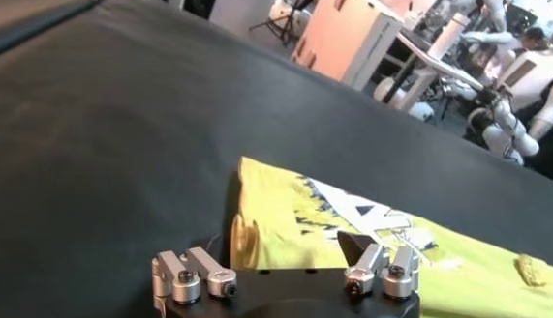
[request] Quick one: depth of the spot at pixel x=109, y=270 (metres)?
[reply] Depth: 0.191 m.
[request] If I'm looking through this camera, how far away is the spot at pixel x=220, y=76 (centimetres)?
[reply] Roughly 44.0 cm.
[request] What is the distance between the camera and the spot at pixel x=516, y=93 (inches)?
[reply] Maybe 73.6 in.
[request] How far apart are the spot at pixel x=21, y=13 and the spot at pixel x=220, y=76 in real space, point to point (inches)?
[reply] About 9.0 in, straight-line.
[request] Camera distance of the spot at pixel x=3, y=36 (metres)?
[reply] It's 0.302 m away.
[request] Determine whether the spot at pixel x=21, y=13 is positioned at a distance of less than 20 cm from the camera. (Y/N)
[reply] N
